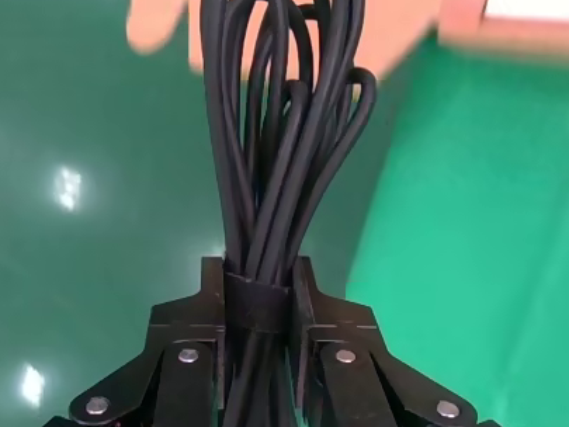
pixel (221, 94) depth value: 15.4 cm
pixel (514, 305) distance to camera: 36.7 cm
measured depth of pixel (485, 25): 37.4 cm
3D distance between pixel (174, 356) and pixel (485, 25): 31.8 cm
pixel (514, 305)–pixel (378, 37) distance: 18.7 cm
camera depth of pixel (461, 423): 10.6 cm
